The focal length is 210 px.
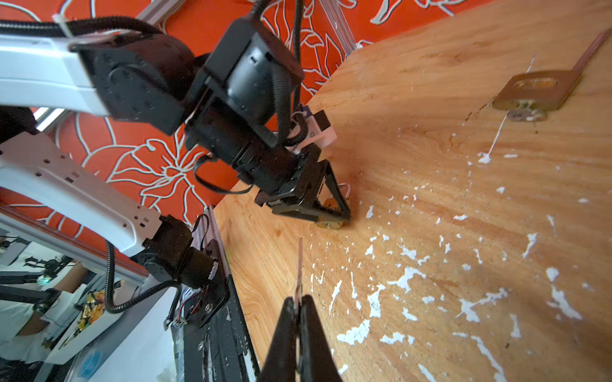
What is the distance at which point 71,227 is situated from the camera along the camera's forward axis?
1.885ft

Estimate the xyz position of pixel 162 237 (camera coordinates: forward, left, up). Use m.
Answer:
(0.368, 0.233, -0.086)

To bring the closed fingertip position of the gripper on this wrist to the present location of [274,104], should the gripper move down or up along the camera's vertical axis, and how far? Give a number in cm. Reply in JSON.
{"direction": "up", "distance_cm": 11.6}

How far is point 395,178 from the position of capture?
308 millimetres

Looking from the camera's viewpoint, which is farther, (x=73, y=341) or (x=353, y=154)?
(x=73, y=341)

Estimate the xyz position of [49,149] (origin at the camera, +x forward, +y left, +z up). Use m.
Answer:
(0.287, 0.333, 0.044)

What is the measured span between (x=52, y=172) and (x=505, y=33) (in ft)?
2.27

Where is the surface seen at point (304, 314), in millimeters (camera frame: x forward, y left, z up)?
(80, -2, -45)

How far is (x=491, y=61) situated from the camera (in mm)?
328

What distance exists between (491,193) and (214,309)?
42.2 cm

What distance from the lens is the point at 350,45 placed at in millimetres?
783

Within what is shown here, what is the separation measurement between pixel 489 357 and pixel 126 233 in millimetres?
437

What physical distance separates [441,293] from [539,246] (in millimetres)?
83

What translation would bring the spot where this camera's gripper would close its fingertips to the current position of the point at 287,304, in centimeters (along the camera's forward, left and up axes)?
(-0.9, 0.3, 0.5)

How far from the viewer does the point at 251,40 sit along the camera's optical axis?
163 mm

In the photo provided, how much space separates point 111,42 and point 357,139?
0.37 m

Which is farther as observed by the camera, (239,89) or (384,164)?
(384,164)

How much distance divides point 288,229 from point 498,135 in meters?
0.31

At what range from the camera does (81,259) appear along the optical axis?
591 mm

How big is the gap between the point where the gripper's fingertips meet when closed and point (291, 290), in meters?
0.23

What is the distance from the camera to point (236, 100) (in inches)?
7.21

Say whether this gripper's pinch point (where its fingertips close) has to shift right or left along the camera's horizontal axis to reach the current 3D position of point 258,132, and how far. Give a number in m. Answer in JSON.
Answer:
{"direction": "left", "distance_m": 0.038}

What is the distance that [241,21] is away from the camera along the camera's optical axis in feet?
0.52

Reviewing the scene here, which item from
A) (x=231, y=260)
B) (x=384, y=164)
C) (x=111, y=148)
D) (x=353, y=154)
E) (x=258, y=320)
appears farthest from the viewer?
(x=111, y=148)

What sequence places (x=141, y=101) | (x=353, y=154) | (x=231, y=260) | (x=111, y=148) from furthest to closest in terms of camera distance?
1. (x=111, y=148)
2. (x=231, y=260)
3. (x=353, y=154)
4. (x=141, y=101)

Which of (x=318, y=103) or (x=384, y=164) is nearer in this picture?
(x=384, y=164)

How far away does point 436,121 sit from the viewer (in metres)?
0.32
